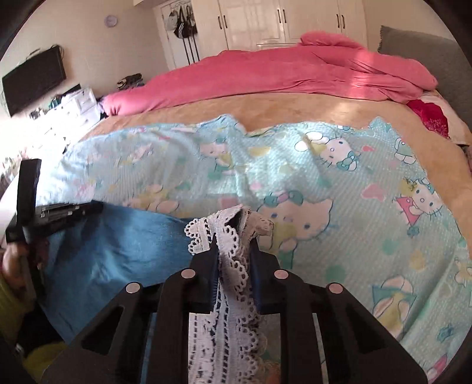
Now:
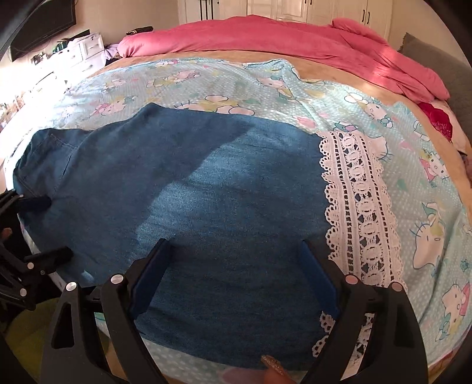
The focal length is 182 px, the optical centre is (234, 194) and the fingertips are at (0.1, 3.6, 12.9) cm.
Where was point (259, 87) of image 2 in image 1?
[197, 162]
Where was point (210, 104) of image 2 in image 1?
[147, 197]
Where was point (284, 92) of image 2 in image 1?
[223, 160]
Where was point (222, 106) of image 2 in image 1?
[154, 201]
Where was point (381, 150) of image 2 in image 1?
[321, 221]
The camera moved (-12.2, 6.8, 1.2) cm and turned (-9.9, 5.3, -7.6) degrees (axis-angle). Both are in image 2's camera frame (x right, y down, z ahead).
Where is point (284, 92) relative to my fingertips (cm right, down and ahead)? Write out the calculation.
In image 1: (223, 160)
Lens distortion: too large to triangulate
Depth: about 26.9 cm
Right of the camera: about 8.7 cm
Down from the camera: about -17.6 cm
Offset = (right, down, depth) - fingertips = (8.7, -17.6, 26.9) - (0.1, 3.6, 12.9) = (8.6, -21.2, 14.0) cm
Between the fingers? no
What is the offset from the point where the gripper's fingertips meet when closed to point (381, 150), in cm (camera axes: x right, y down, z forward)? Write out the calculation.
In image 1: (321, 221)
Lens distortion: too large to triangulate
Depth: about 17.6 cm
Right of the camera: about 19.6 cm
Down from the camera: about -5.9 cm
Offset = (right, down, depth) - fingertips = (19.6, -5.9, 17.6) - (0.1, 3.6, 12.9) = (19.5, -9.5, 4.7) cm
Between the fingers? no
